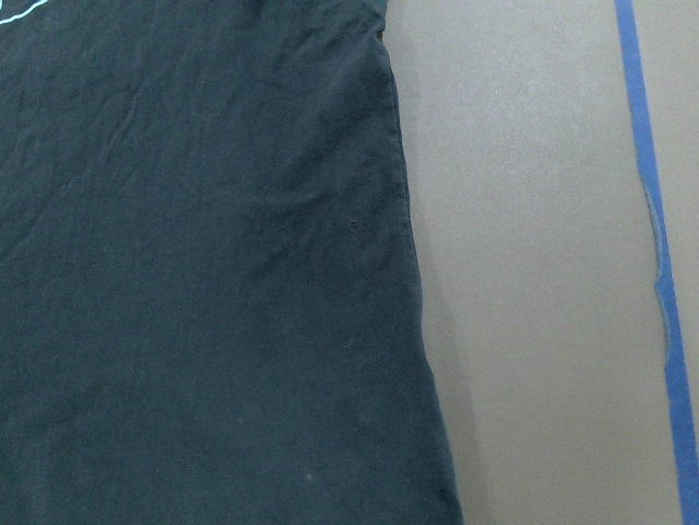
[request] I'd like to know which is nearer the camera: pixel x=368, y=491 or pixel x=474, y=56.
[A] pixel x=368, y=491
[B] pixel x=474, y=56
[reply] A
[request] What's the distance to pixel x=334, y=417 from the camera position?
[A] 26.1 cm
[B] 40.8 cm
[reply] A
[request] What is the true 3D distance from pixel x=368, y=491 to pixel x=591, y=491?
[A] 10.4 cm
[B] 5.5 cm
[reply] A
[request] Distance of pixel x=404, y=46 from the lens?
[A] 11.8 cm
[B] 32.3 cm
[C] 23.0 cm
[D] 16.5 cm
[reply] B
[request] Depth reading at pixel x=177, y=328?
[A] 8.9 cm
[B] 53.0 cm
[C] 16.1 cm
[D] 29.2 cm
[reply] D
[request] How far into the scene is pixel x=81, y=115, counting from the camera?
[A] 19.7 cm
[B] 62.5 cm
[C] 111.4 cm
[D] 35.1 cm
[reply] D
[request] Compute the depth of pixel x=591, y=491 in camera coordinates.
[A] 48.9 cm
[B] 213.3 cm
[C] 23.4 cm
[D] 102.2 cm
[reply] C
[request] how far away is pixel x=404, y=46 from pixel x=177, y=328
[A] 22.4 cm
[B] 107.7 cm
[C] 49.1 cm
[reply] A
